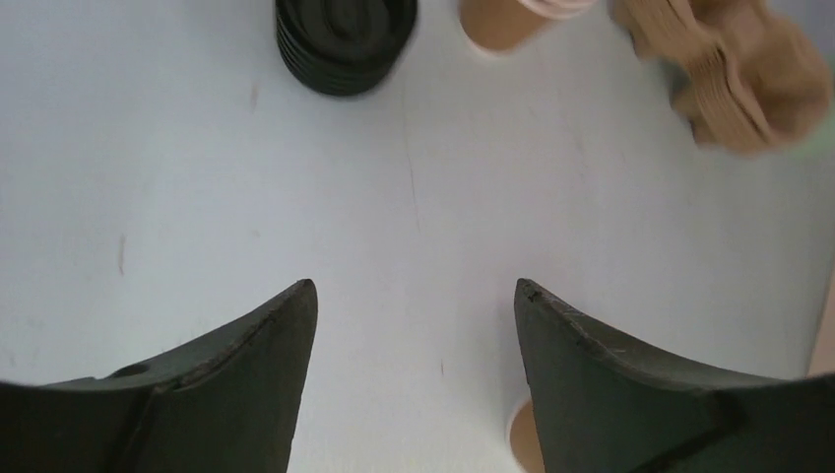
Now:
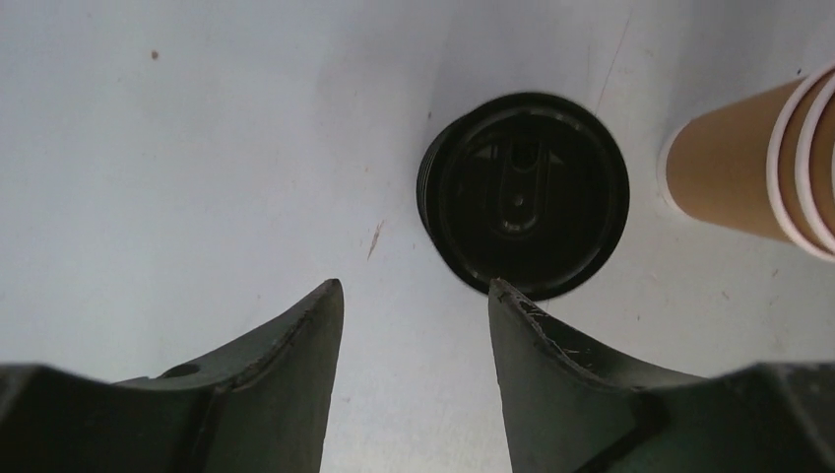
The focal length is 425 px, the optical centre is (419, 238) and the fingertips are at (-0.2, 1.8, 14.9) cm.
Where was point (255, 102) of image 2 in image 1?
out of view
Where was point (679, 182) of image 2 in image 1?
[467, 14]
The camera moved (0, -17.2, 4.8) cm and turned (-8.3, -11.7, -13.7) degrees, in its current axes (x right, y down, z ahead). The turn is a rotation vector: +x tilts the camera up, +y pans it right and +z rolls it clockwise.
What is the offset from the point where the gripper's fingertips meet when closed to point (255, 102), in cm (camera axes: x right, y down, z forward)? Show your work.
Same point in image 1: out of view, so can't triangulate
Depth by eye ~ 23.5 cm
Right of the camera = (x - centre x) * depth / focal length = (255 - 419) * 23.5 / 425 = -9.1 cm
Down from the camera = (y - centre y) * depth / focal length = (102 - 238) * 23.5 / 425 = -7.5 cm
Offset = (right, down, depth) - fingertips = (-9.1, -7.5, 23.5) - (-0.2, 1.8, 14.9) = (-8.9, -9.3, 8.6) cm
Is that point where the fingertips would close? no
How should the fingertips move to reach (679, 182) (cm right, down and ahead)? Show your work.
Same point in image 1: (467, 14)
Lens distortion: small
With the camera's turn undone = (467, 14) rotated by (8.3, 11.7, 13.7) degrees = (637, -56)
Disparity in y = -56 - 182 = -238 px
Pixels from centre = -56 - 238 = -294 px
Depth = (focal length * move down - pixels from centre * move ahead) / disparity = (425 * (-17.2) - (-294) * 4.8) / (-238) = (-7310 - (-1411.2)) / (-238) = -5898.8 / (-238) = 24.8 cm
Right of the camera ~ 15.4 cm
Down from the camera ~ -3.3 cm
Offset = (right, down, depth) - fingertips = (15.4, -3.3, 24.8) - (-0.2, 1.8, 14.9) = (15.6, -5.1, 9.9) cm
Is that point where the fingertips would close? no
